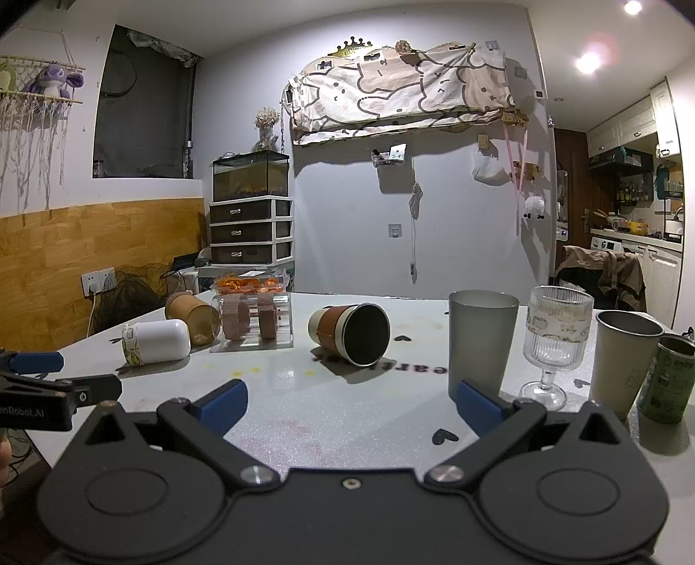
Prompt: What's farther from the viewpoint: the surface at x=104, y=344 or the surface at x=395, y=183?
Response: the surface at x=395, y=183

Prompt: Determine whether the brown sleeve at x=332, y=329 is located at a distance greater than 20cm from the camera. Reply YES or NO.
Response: YES

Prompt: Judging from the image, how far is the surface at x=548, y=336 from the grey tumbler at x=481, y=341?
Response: ~6.9cm

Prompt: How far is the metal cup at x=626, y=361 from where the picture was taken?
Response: ~22.3cm

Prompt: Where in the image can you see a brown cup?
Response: x=191, y=320

